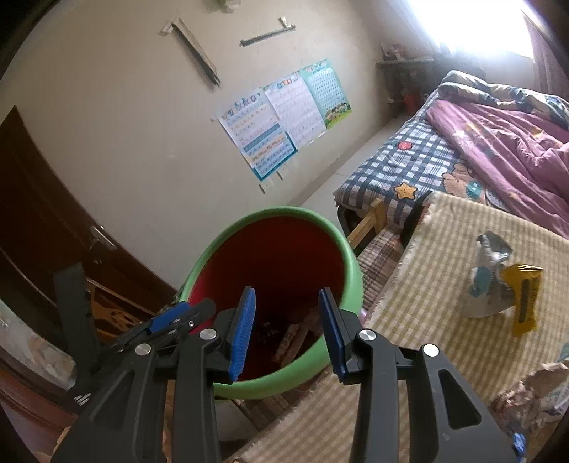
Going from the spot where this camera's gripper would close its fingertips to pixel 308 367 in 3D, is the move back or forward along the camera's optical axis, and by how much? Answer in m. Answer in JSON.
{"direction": "forward", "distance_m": 0.023}

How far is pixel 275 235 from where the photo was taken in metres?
0.329

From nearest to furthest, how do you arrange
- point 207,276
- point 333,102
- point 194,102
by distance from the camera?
point 207,276 → point 194,102 → point 333,102

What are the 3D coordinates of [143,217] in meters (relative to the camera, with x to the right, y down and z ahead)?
(-0.878, -0.142, 1.149)

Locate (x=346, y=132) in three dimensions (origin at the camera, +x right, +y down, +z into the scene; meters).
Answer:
(0.583, -1.021, 1.837)

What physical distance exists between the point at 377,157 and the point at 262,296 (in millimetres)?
874

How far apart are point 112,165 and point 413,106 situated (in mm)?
2900

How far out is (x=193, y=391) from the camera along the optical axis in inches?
1.83

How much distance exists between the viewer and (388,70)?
176.3 cm

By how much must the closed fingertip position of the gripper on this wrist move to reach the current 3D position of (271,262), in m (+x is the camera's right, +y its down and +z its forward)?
(-0.024, 0.001, 0.236)

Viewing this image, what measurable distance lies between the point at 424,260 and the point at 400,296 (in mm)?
54

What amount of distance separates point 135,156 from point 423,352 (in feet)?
4.617

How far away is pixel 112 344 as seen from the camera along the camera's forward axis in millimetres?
149

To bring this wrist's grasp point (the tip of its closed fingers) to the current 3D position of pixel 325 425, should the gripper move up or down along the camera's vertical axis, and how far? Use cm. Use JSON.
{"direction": "down", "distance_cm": 14.3}

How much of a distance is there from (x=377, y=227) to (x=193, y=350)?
78.2 centimetres

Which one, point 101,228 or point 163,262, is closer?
point 101,228

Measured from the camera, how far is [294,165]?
1.658 metres

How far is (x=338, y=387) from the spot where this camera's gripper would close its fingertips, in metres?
0.129

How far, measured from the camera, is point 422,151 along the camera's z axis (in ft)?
2.727

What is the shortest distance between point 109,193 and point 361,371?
1.426m

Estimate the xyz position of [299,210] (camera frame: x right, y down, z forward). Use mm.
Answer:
(19, -38, 282)

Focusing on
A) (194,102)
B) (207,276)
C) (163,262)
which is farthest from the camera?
(163,262)

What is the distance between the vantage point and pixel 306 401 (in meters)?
0.178

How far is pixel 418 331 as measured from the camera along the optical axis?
0.575 ft

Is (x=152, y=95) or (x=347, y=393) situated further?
(x=152, y=95)

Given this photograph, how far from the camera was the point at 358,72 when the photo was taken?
1638 mm

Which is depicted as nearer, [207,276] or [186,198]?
[207,276]
